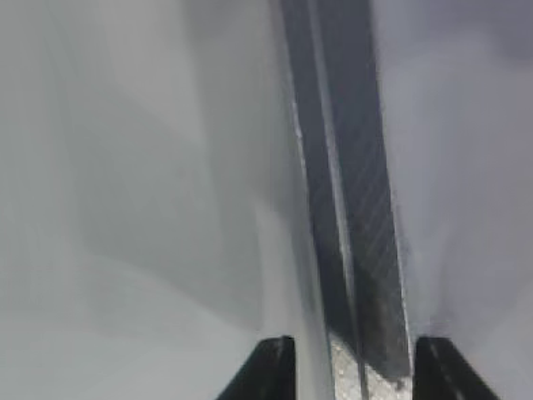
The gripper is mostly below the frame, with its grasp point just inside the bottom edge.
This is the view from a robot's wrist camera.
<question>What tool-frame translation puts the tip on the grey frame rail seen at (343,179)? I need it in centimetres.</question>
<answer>left 0.2cm / up 3.4cm / forward 1.7cm</answer>
